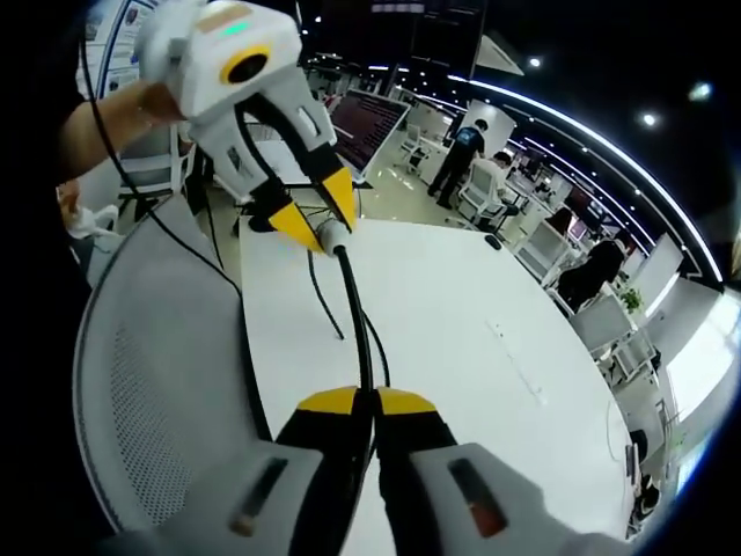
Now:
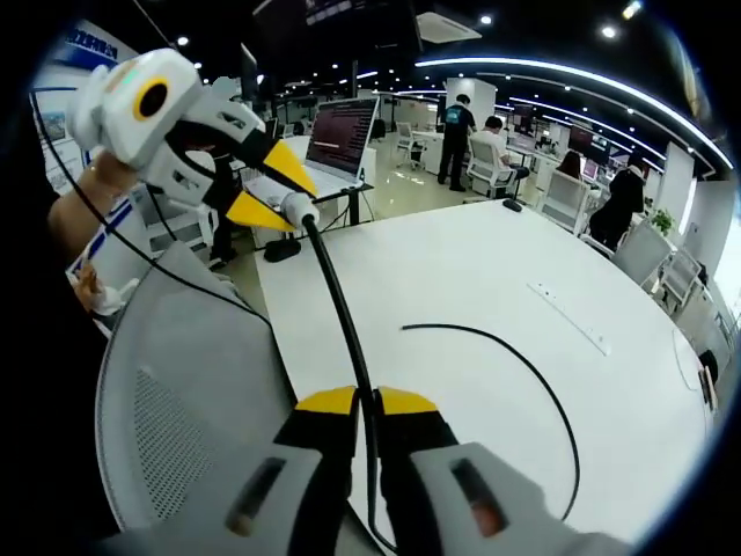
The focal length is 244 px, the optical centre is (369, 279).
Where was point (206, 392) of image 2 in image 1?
[177, 357]
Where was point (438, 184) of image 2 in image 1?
[427, 195]
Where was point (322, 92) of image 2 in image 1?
[348, 70]
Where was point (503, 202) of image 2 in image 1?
[486, 236]
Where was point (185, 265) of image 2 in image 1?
[178, 220]
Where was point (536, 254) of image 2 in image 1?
[502, 295]
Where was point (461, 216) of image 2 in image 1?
[445, 238]
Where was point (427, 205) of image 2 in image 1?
[412, 213]
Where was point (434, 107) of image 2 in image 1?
[449, 120]
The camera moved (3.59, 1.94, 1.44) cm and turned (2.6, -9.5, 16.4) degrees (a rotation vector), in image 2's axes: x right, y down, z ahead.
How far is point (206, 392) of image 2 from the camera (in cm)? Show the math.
Match in image 1: (177, 357)
Lens distortion: too large to triangulate
Depth by eye ~ 19.0 cm
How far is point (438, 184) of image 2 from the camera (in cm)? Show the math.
Match in image 1: (427, 195)
Lens distortion: too large to triangulate
Depth by eye ~ 356.5 cm
